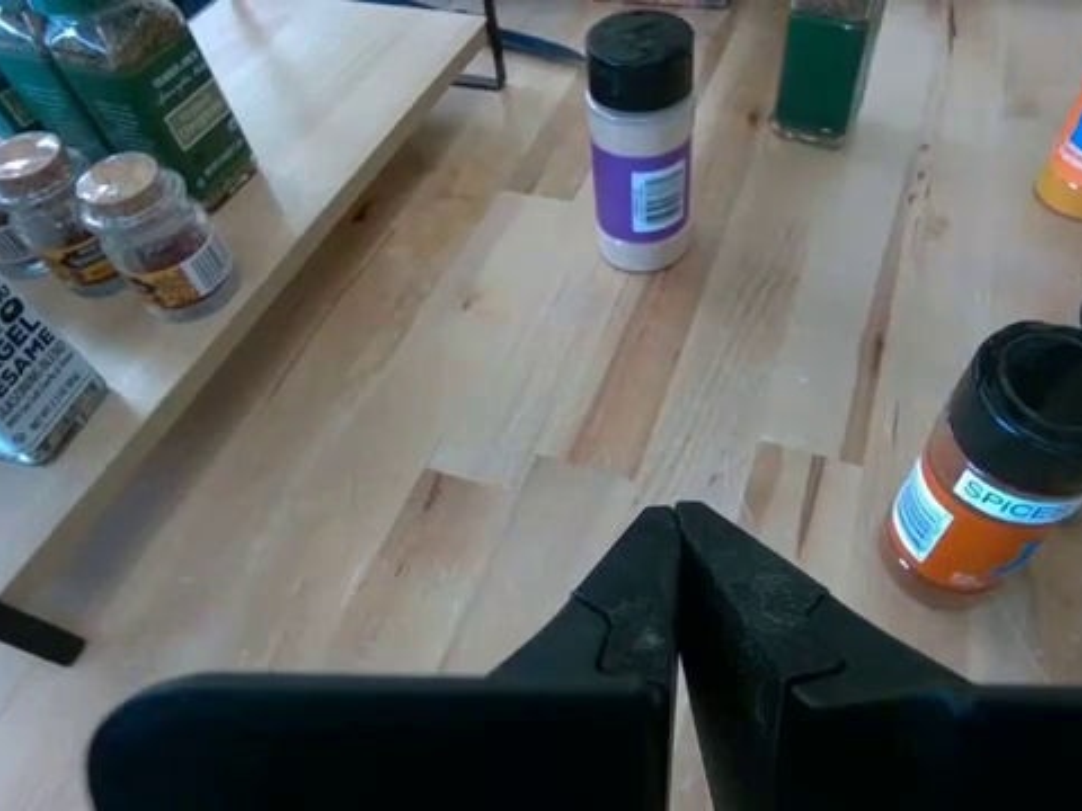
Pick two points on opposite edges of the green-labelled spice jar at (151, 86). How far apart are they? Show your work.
Real size ~ 5.3 cm
Endpoints: (96, 120), (203, 56)
Size in pixels = sqrt((203 - 96)**2 + (120 - 56)**2) = 125 px
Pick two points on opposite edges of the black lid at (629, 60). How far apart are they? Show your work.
Real size ~ 4.1 cm
Endpoints: (589, 60), (690, 60)
Size in pixels = 690 - 589 = 101 px
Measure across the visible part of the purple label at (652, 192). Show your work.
Real size ~ 4.3 cm
Endpoints: (596, 194), (688, 192)
Size in pixels = sqrt((688 - 596)**2 + (194 - 192)**2) = 92 px
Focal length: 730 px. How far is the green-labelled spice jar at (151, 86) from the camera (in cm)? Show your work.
Distance from the camera = focal length * real size / size in pixels = 730 * 5.3 / 125 = 31.0 cm
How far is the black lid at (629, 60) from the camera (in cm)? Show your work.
Distance from the camera = focal length * real size / size in pixels = 730 * 4.1 / 101 = 29.6 cm
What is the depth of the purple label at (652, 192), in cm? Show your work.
Distance from the camera = focal length * real size / size in pixels = 730 * 4.3 / 92 = 34.1 cm
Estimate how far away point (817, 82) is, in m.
0.40
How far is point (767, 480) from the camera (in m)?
0.30
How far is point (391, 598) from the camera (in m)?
0.28
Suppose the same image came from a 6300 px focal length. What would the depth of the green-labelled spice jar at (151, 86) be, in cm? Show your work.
Distance from the camera = focal length * real size / size in pixels = 6300 * 5.3 / 125 = 267.1 cm
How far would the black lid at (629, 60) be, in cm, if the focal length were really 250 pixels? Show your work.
Distance from the camera = focal length * real size / size in pixels = 250 * 4.1 / 101 = 10.1 cm
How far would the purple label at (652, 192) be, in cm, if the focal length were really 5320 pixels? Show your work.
Distance from the camera = focal length * real size / size in pixels = 5320 * 4.3 / 92 = 248.7 cm
